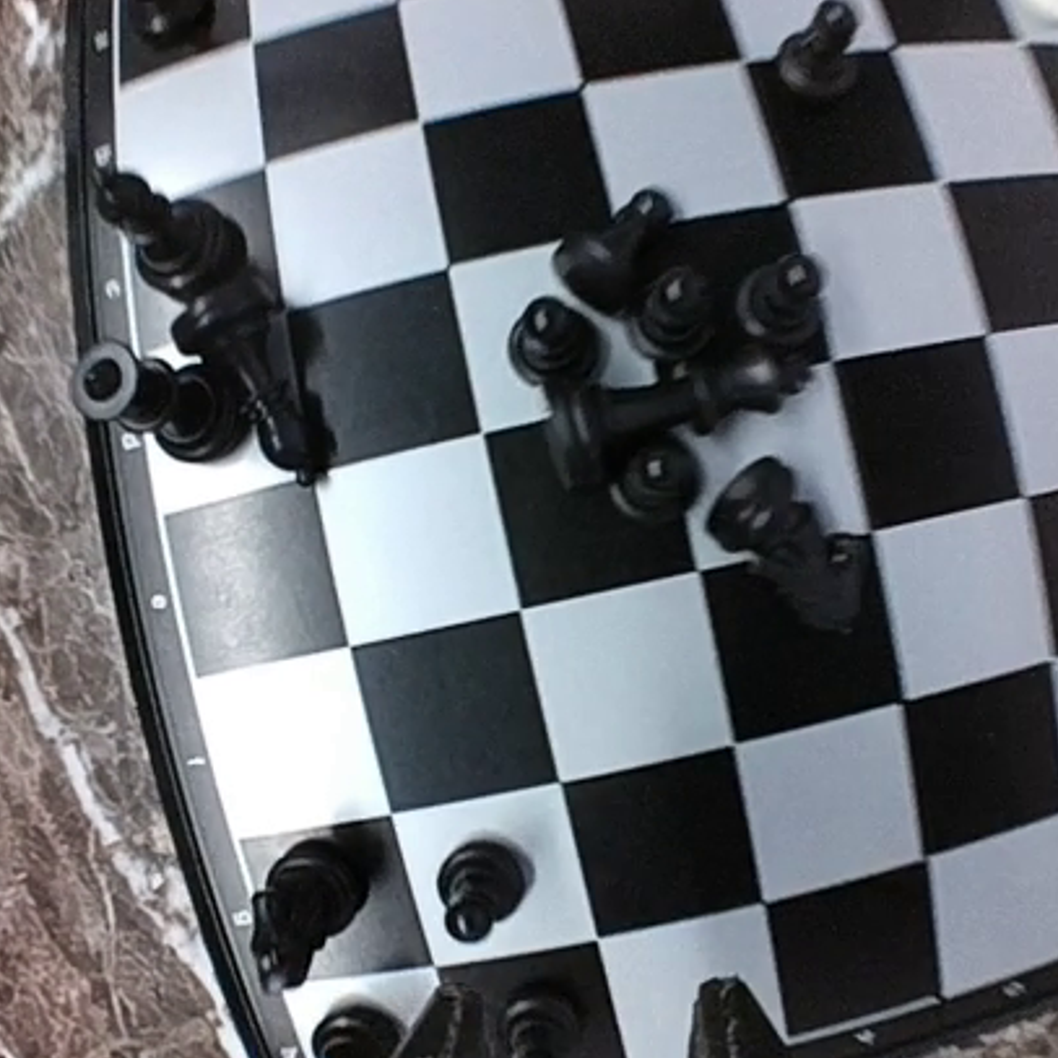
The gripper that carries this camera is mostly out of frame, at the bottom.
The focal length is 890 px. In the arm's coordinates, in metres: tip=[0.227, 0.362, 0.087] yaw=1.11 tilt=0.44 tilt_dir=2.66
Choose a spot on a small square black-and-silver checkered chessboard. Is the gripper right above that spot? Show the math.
Small square black-and-silver checkered chessboard: at (937, 814)
Spot straight below the gripper: (587, 854)
Gap right in the image ≈ 0.066 m
Gap up in the image ≈ 0.005 m
Image right, in the arm's axes = (cos(yaw), sin(yaw)) = (cos(1.11), sin(1.11)) = (0.445, 0.896)
Image up, in the arm's axes = (-sin(yaw), cos(yaw)) = (-0.896, 0.445)
Move = gap right × image right + gap up × image up = 0.066 × (0.445, 0.896) + 0.005 × (-0.896, 0.445) = (0.025, 0.061) m
New position = tip + move = (0.227, 0.362) + (0.025, 0.061) = (0.252, 0.423) m
Length of the move = √(0.025² + 0.061²) = 0.066 m
Lined up (within 0.02 m)? 0.066 ≥ 0.02, so no
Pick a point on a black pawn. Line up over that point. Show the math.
Black pawn: at (814, 66)
Spot straight below the gripper: (587, 854)
Gap right in the image ≈ 0.043 m
Gap up in the image ≈ 0.145 m
Image right, in the arm's axes = (cos(yaw), sin(yaw)) = (cos(1.11), sin(1.11)) = (0.445, 0.896)
Image up, in the arm's axes = (-sin(yaw), cos(yaw)) = (-0.896, 0.445)
Move = gap right × image right + gap up × image up = 0.043 × (0.445, 0.896) + 0.145 × (-0.896, 0.445) = (-0.111, 0.103) m
New position = tip + move = (0.227, 0.362) + (-0.111, 0.103) = (0.116, 0.465) m
Length of the move = √((-0.111)² + 0.103²) = 0.151 m
Lined up before moving (within 0.02 m)? 0.151 ≥ 0.02, so no
